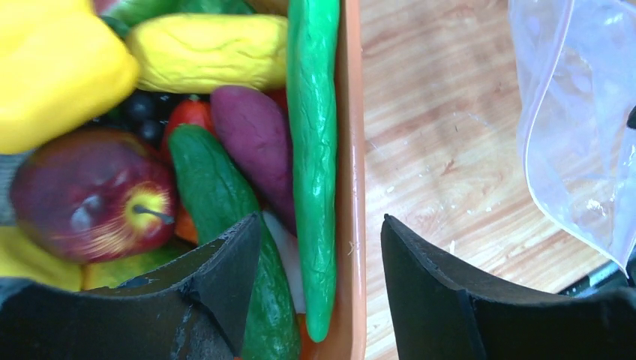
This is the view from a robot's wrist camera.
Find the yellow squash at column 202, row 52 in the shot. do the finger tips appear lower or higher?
lower

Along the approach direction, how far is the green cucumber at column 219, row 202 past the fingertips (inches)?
1.0 in

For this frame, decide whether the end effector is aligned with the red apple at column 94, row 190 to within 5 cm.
no

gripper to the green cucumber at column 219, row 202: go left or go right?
left

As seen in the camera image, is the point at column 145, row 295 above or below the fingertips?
below

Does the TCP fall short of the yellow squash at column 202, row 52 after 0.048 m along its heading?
yes

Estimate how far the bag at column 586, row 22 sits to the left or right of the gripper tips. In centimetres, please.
31.3 cm to the right

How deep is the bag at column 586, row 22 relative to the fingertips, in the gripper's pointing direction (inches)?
12.2 in

